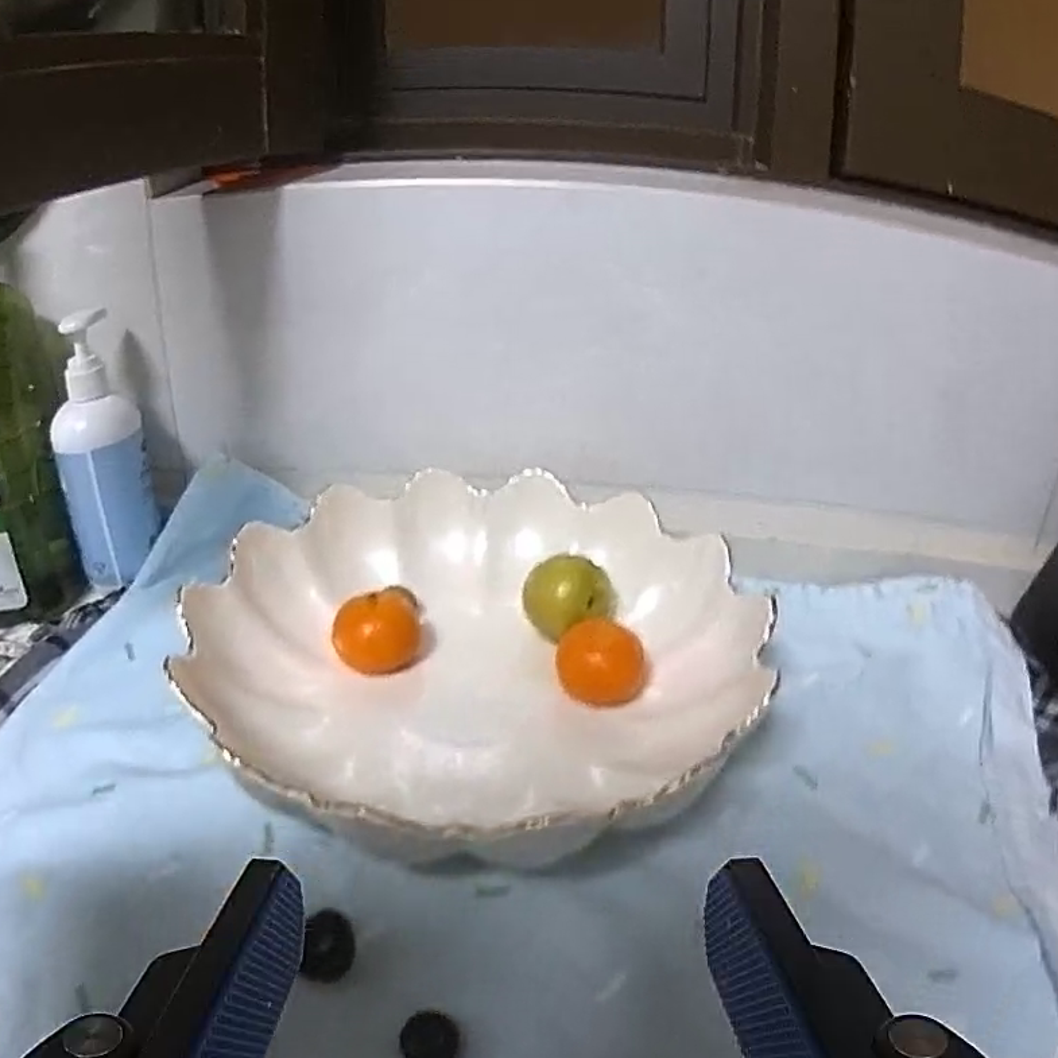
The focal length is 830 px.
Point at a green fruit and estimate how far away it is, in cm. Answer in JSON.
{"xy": [566, 596], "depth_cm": 44.2}
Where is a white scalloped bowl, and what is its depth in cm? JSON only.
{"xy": [276, 732], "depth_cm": 38.9}
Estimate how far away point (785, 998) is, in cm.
8.2
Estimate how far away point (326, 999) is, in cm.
29.1
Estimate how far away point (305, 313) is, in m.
0.464
